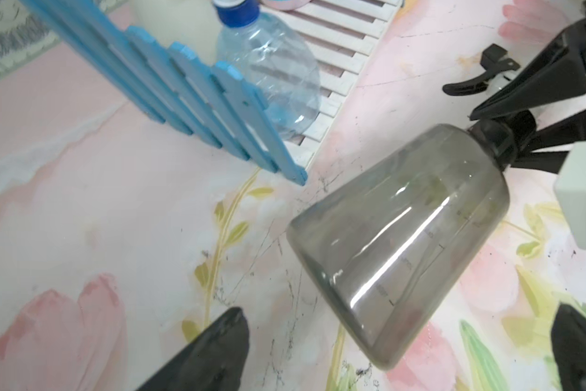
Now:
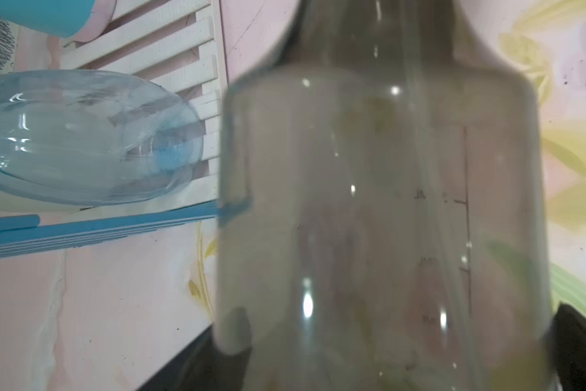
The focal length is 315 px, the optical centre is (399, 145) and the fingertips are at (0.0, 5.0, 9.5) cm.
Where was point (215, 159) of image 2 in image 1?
[314, 141]
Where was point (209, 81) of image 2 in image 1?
[339, 94]
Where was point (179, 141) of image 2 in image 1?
[295, 112]
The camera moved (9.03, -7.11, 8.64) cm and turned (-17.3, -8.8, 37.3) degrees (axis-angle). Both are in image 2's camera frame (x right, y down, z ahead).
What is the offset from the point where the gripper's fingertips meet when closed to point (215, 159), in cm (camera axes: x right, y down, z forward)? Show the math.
Match in image 1: (314, 141)
Lens distortion: small
Corrected for the turn = (314, 141) rotated by (17.3, 8.8, -37.3) degrees = (345, 89)
Disparity in x = 345 - 215 = 130 px
Pixels from centre = 345 - 399 = -54 px
Depth = (focal length × move right - pixels from centre × move ahead) / disparity = (315 × 9.03 - (-54) × 8.64) / 130 = (2844.45 - (-466.56)) / 130 = 3311.01 / 130 = 25.5 cm
Right of the camera = (x - centre x) × depth / focal length = (215 - 399) × 25.5 / 315 = -14.9 cm
Down from the camera = (y - centre y) × depth / focal length = (159 - 145) × 25.5 / 315 = 1.1 cm
Offset = (right, down, depth) - fingertips = (-14.9, 1.1, 25.5) - (0.0, 5.0, 9.5) = (-14.9, -3.9, 16.0) cm
Between the fingers? no
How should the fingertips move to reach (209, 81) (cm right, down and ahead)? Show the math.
Match in image 1: (339, 94)
Lens distortion: small
Corrected for the turn = (339, 94) rotated by (17.3, 8.8, -37.3) degrees = (332, 34)
Disparity in x = 332 - 209 = 123 px
Pixels from centre = 332 - 399 = -67 px
Depth = (focal length × move right - pixels from centre × move ahead) / disparity = (315 × 9.03 - (-67) × 8.64) / 123 = (2844.45 - (-578.88)) / 123 = 3423.33 / 123 = 27.8 cm
Right of the camera ≈ -16.8 cm
Down from the camera ≈ -5.2 cm
Offset = (right, down, depth) - fingertips = (-16.8, -5.2, 27.8) - (0.0, 5.0, 9.5) = (-16.8, -10.2, 18.3) cm
Between the fingers? no
